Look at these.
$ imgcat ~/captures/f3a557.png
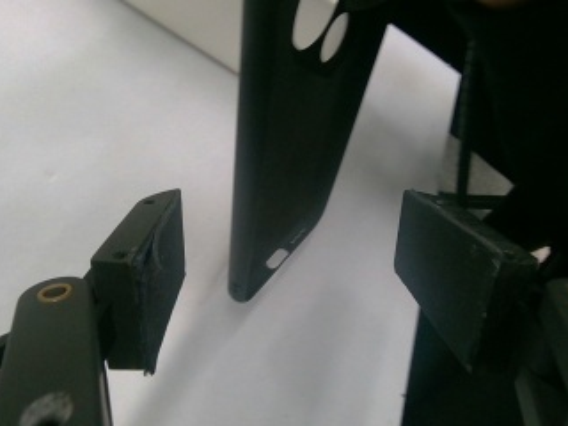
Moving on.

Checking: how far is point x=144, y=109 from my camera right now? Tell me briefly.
Somewhere near 10.1 inches.

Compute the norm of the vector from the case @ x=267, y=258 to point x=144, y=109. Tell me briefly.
5.5 inches or so.

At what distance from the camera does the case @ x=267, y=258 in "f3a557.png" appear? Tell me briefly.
Maybe 7.8 inches.

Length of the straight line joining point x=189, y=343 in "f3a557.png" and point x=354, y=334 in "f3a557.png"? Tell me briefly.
About 4.2 inches, straight-line.

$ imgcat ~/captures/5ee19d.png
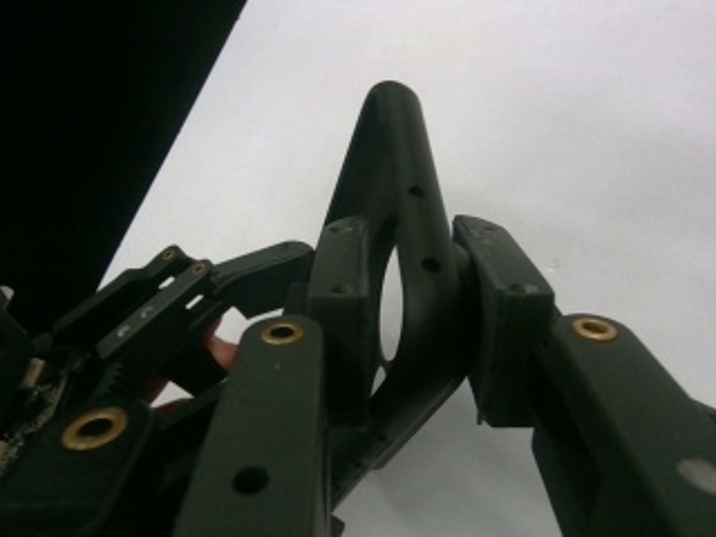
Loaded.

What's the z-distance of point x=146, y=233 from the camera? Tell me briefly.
18.2 inches, roughly.

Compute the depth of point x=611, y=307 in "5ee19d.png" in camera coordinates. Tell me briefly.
That's 7.0 inches.

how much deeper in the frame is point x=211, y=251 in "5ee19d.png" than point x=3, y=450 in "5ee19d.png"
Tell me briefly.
9.1 inches, approximately.

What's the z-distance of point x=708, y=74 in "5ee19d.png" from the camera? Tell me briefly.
Looks like 7.1 inches.

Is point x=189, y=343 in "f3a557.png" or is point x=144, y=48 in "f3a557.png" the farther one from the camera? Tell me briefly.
It would be point x=144, y=48 in "f3a557.png".

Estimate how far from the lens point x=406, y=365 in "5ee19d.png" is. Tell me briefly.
About 3.4 inches.

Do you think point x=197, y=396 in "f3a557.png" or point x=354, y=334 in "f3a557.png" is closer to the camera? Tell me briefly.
Point x=197, y=396 in "f3a557.png", I think.

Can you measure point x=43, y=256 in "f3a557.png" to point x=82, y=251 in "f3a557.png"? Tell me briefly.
Straight line: 0.7 inches.

